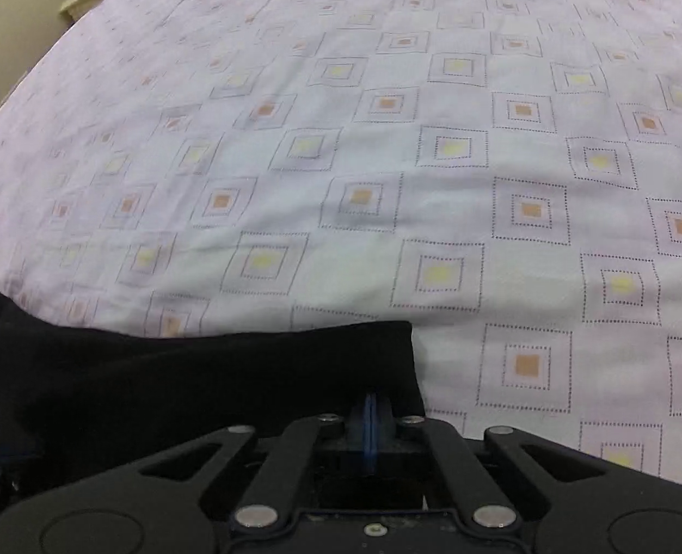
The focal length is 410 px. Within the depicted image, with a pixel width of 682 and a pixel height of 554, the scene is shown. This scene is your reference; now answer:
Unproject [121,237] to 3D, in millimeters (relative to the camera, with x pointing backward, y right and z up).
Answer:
(-246, -148, 29)

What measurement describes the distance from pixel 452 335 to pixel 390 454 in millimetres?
89

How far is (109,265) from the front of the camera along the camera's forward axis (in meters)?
0.24

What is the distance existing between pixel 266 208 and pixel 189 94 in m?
0.17

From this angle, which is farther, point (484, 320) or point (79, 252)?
point (79, 252)

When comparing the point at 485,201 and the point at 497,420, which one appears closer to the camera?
the point at 497,420

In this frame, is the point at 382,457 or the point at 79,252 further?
the point at 79,252

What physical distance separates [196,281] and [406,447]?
0.16 meters

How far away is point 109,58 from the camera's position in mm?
445

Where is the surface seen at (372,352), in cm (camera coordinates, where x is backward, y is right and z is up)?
(-14.8, 1.1, -2.8)

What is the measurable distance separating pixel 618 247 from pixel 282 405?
0.563ft

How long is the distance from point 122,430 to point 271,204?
0.14 metres

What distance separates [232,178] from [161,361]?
124 millimetres

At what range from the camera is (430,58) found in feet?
0.86

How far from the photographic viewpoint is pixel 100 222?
26.0 cm

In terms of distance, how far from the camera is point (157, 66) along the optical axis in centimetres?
36.6

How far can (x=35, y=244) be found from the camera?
11.03 inches

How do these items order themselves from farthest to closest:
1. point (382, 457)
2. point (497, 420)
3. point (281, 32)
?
point (281, 32) > point (497, 420) > point (382, 457)

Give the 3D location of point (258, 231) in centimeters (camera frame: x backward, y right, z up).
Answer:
(-21.8, -4.5, 2.5)

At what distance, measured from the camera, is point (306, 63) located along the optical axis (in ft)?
0.94

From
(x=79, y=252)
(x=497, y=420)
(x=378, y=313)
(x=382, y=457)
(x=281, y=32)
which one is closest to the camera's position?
(x=382, y=457)

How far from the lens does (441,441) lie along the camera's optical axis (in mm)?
84

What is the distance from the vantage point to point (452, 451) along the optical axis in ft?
0.26
